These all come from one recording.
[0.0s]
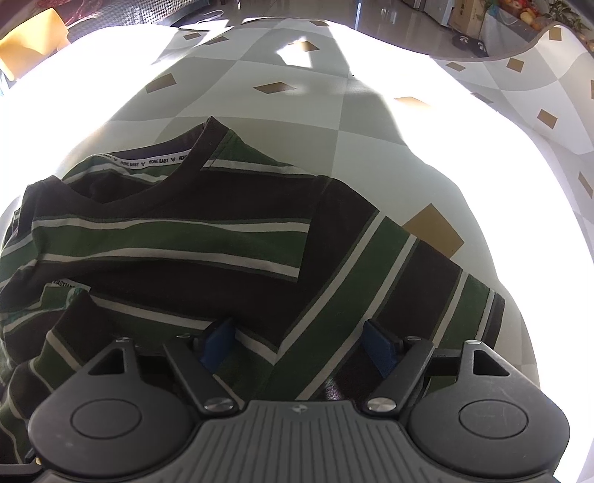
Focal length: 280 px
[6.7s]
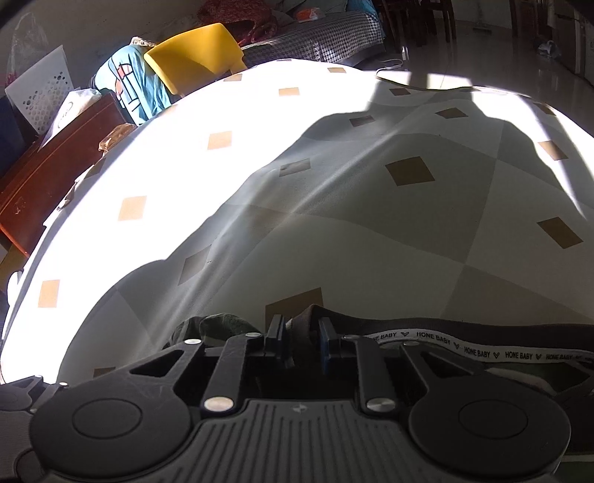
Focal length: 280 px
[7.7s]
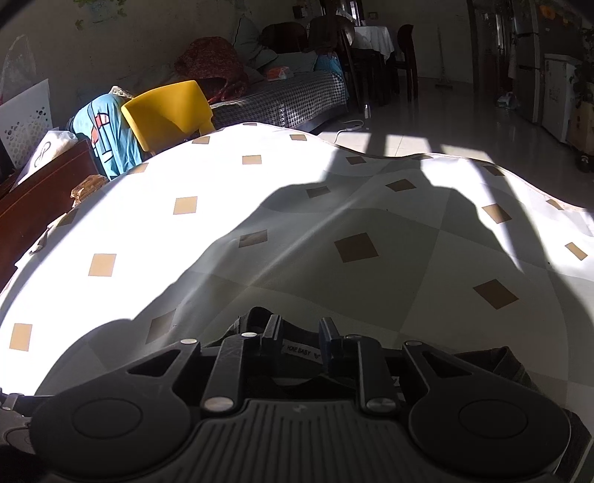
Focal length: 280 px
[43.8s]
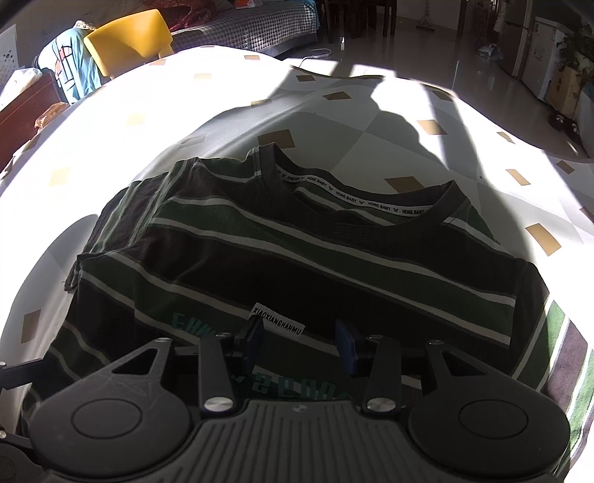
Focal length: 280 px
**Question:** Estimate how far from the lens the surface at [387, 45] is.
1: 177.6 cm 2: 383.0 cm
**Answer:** 1

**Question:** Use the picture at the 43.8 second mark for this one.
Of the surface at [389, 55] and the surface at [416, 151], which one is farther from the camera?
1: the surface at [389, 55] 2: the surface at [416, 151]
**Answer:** 1

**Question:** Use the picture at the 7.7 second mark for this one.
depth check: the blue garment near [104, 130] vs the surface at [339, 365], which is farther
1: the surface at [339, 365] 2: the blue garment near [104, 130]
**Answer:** 2

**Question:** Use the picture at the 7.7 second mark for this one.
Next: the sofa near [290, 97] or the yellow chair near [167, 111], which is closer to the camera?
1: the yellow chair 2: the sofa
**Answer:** 1

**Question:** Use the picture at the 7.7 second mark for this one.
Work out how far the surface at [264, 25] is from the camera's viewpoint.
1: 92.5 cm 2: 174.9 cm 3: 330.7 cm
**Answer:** 2

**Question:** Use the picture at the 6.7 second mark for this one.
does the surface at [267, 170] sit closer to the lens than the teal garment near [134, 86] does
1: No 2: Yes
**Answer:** 2

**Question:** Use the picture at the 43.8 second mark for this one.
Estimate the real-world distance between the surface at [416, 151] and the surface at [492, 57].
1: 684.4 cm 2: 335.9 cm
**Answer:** 2

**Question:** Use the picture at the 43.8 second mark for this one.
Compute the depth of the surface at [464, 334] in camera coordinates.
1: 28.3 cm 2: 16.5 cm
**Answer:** 2

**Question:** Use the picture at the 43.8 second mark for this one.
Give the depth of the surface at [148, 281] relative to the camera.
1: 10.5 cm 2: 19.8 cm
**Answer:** 2

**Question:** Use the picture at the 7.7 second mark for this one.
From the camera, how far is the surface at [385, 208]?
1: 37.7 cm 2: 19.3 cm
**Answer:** 1

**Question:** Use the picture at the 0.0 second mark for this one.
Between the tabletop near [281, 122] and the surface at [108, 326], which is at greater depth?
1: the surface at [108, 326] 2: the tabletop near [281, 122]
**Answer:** 2

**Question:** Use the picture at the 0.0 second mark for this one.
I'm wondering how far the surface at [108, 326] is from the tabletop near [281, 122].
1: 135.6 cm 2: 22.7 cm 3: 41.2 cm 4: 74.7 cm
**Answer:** 2

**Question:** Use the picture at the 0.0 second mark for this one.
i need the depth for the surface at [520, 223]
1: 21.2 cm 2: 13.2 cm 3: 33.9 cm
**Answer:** 1

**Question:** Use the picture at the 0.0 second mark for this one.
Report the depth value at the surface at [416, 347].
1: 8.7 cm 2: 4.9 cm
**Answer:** 1

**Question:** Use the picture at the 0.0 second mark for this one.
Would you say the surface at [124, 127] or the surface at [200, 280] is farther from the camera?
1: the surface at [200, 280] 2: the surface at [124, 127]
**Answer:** 2

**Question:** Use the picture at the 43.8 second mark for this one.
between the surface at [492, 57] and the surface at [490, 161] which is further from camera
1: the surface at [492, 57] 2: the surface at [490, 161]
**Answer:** 1

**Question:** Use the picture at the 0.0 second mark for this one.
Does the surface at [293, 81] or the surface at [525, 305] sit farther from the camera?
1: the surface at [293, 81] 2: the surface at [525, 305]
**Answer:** 1

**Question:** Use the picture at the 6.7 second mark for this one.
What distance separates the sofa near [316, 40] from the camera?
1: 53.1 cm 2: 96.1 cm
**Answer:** 2

